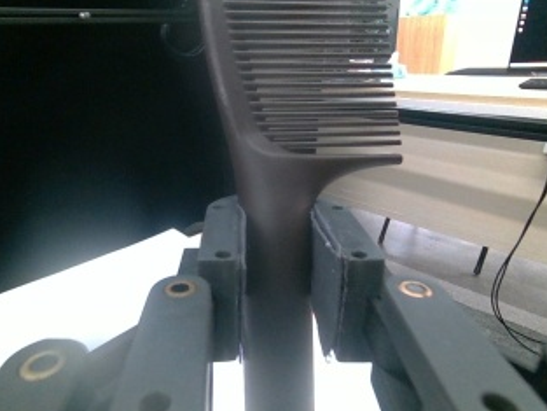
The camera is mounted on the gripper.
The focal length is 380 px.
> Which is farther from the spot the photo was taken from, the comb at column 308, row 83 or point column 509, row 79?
point column 509, row 79
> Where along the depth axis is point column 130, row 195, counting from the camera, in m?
1.172
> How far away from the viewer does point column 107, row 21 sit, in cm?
102.1
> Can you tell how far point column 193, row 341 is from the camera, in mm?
55
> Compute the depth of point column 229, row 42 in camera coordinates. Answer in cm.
8.6
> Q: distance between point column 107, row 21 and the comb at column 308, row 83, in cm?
115.5
